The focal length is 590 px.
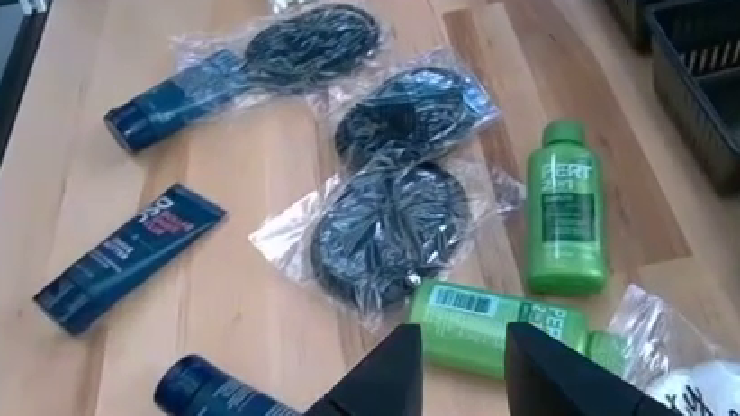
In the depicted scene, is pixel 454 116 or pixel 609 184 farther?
pixel 454 116

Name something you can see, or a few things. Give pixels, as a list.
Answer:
- clear bag [731, 404]
- green bottle [499, 328]

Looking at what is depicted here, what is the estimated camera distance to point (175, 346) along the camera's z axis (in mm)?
305

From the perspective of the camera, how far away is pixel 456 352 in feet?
0.839

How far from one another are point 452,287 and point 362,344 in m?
0.054

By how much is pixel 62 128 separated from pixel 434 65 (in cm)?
26.1

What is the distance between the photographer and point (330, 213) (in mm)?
332

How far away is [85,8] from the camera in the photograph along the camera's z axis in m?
0.514

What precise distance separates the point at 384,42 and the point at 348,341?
0.736 feet

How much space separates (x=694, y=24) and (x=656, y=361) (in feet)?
0.647

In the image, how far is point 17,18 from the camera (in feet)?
1.779

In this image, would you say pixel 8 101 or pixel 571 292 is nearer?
pixel 571 292

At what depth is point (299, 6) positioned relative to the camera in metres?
0.453

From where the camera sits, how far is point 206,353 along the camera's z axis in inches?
11.80

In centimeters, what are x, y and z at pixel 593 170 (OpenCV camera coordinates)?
(11.7, -2.0, 29.8)

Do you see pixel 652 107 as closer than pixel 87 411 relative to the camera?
No

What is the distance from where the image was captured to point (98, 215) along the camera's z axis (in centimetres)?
37.1

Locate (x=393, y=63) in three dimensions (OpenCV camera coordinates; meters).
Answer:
(0.017, -0.097, 0.404)
